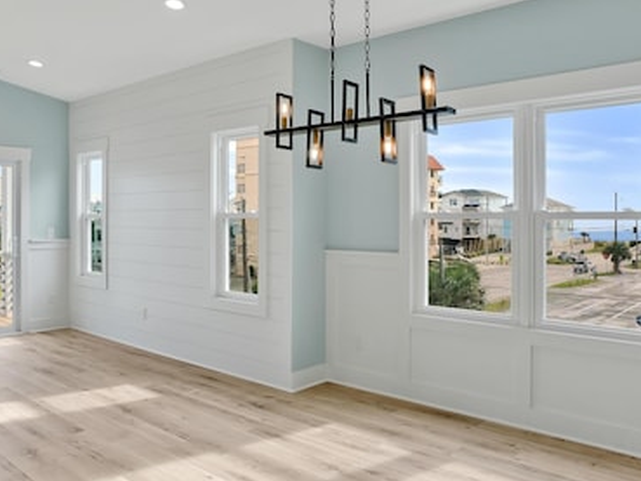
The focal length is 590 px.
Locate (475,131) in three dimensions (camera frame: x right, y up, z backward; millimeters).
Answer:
(1120, 817, -4595)

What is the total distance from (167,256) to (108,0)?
8.44ft

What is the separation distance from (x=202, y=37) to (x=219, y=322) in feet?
8.44

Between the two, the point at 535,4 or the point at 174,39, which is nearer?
the point at 535,4

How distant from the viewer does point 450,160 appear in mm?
4726

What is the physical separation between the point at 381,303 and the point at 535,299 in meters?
1.17

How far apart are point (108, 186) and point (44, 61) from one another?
1546 mm

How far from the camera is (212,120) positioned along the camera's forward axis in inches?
215

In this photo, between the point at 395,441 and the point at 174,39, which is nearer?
the point at 395,441

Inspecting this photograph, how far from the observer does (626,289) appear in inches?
158

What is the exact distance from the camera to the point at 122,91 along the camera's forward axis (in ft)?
21.2

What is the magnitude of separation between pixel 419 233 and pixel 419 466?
1.86 m

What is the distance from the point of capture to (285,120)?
3.23 meters

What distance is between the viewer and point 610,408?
3.96m

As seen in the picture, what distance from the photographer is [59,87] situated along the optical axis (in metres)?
6.69

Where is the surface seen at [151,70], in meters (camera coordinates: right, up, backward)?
(-1.74, 1.76, -5.86)

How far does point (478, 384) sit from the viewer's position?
176 inches

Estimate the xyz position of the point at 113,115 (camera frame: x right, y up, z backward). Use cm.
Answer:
(-241, 146, -658)

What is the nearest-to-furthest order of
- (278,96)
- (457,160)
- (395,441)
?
(278,96), (395,441), (457,160)

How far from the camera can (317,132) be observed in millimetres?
3235

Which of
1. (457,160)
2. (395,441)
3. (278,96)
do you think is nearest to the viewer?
(278,96)

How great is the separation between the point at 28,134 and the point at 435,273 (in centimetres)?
520

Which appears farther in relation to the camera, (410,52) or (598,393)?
(410,52)
